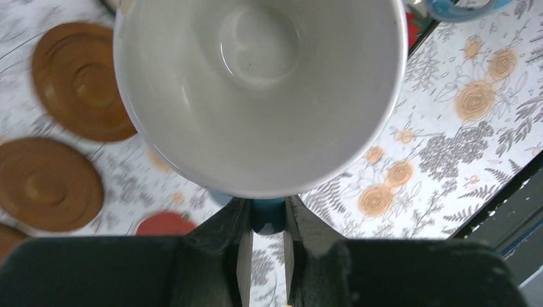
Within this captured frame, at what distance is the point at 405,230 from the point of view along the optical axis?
0.334 m

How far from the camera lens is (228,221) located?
0.300 ft

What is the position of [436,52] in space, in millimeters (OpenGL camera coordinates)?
(161, 102, -268)

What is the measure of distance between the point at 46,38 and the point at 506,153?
1.570 ft

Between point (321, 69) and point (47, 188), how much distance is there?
1.030 ft

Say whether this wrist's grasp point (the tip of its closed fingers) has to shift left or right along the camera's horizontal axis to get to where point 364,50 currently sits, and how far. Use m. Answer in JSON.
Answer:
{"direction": "right", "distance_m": 0.033}

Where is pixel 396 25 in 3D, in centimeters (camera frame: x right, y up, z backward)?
(3.3, 3.5, -7.4)

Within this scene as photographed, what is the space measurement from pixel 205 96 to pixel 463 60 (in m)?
0.276

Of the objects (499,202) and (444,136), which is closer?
(444,136)

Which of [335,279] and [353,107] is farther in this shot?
[353,107]

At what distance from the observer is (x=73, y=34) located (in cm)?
24.0

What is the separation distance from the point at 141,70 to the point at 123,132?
21.2cm

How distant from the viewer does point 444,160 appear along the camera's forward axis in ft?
1.007

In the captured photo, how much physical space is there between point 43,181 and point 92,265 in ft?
1.091

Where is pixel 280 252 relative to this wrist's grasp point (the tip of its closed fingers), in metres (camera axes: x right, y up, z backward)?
(0.011, -0.098, -0.185)

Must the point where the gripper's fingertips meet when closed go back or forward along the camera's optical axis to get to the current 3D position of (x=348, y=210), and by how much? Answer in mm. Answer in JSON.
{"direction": "forward", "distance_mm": 172}

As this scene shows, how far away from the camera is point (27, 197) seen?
0.287 m

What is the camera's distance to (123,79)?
78mm

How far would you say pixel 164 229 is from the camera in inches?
12.39

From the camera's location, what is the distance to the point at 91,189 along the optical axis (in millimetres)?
285

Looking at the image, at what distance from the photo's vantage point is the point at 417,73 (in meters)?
0.274

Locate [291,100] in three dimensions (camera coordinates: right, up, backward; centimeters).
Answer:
(0.9, 2.7, -13.2)

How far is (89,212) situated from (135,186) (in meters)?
0.056

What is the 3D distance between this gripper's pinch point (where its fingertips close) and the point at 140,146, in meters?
0.191

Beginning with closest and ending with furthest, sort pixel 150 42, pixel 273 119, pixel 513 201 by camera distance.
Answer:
pixel 150 42
pixel 273 119
pixel 513 201

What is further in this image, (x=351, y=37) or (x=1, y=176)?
(x=1, y=176)

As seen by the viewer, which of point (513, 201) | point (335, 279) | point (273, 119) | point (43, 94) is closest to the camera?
point (335, 279)
